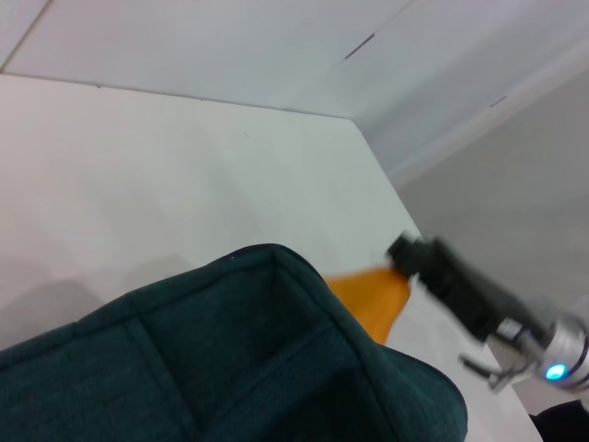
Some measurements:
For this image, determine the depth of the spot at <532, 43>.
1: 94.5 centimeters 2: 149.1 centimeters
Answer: 1: 94.5 centimeters
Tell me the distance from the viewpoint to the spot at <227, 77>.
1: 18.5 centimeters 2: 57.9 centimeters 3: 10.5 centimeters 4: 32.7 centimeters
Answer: 2: 57.9 centimeters
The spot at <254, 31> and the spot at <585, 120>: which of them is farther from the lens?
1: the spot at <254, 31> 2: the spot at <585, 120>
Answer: 2: the spot at <585, 120>
